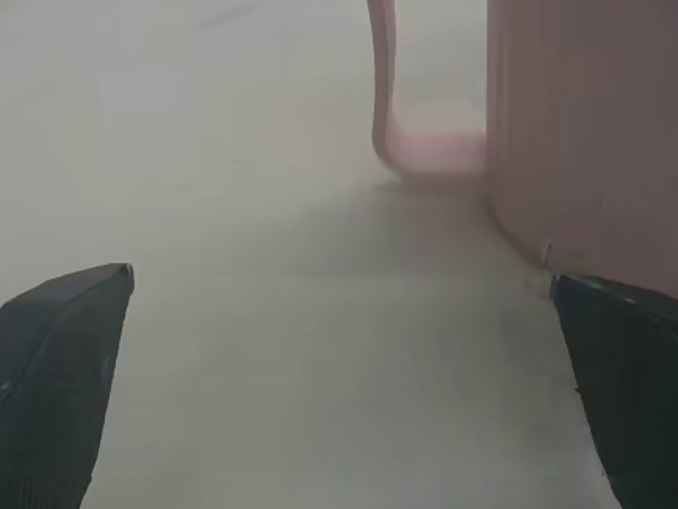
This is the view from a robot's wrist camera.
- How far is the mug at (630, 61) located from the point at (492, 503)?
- 76 millimeters or so.
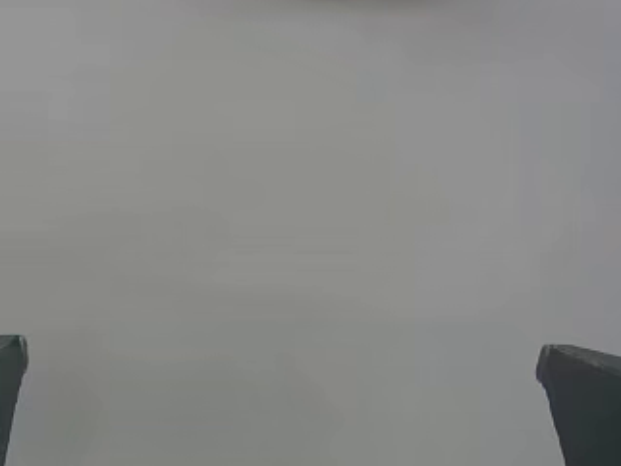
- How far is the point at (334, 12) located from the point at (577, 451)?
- 151 millimeters or so.
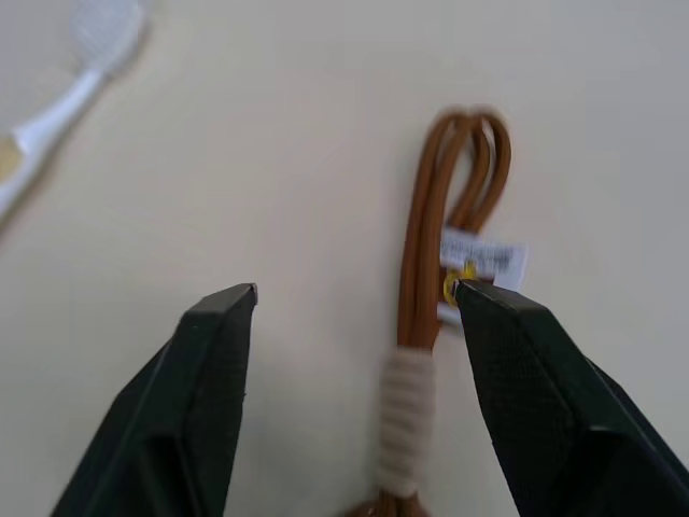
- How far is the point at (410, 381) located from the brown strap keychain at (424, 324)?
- 17 millimeters or so.
